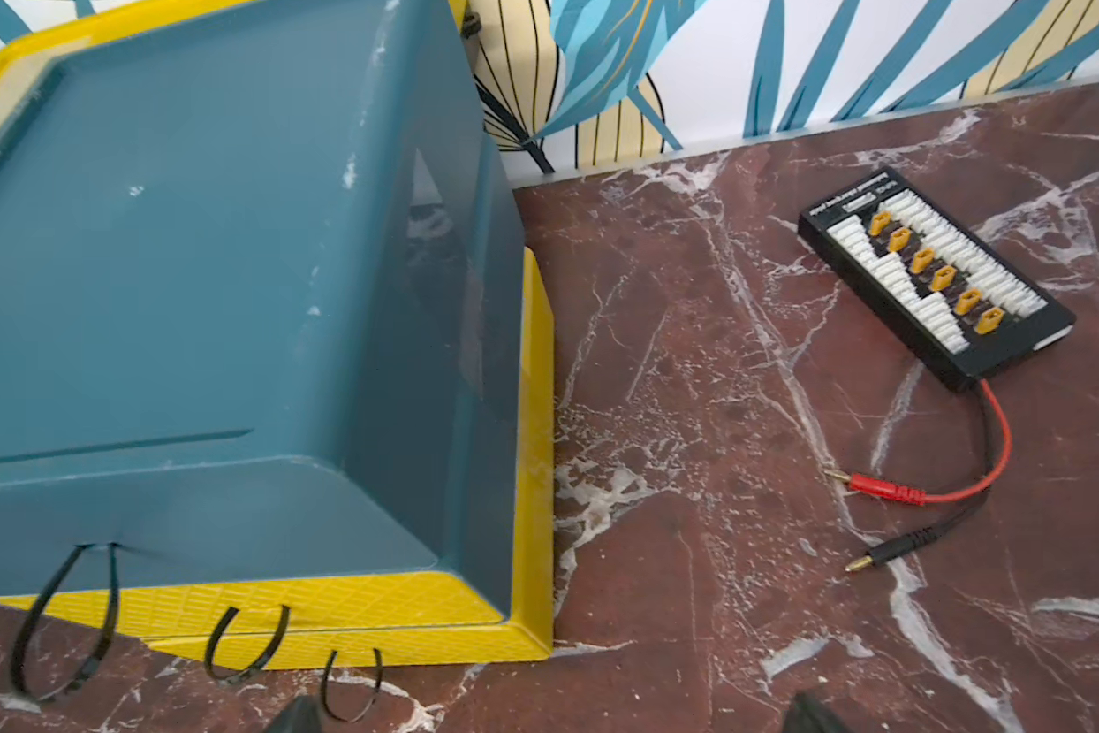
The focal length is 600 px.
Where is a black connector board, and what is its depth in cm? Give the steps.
Position in the image: (966, 312)
Endpoints: (849, 189), (1019, 359)
Size in the image = sqrt((1019 - 849)^2 + (359 - 189)^2) = 240 px
Physical size ≈ 14.0 cm
Distance = focal length * physical size / size in the image = 600 * 14.0 / 240 = 35.0 cm
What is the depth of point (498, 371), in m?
0.259
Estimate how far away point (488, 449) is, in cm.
23.6
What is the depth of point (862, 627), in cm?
28.2
